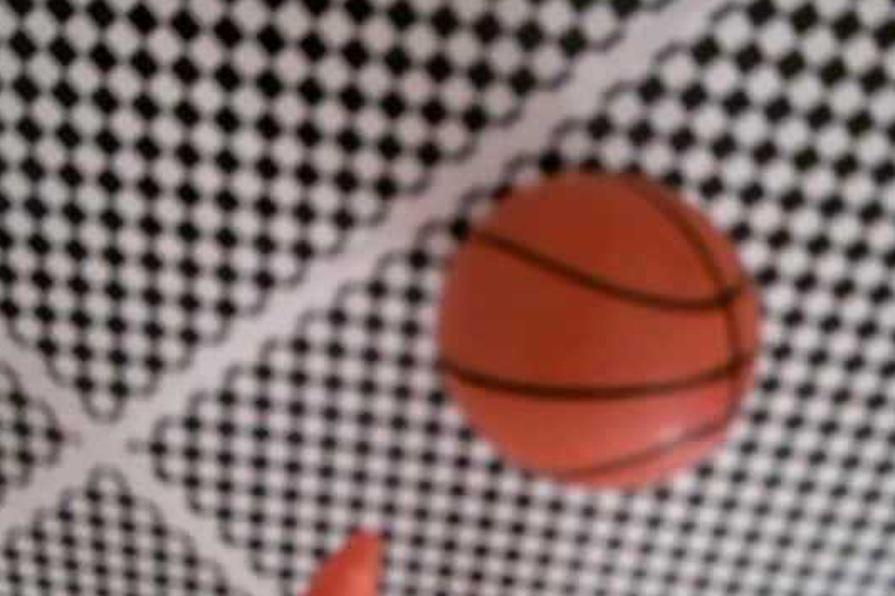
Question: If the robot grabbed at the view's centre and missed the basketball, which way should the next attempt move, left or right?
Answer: Right

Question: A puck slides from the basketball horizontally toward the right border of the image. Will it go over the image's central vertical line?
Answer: No

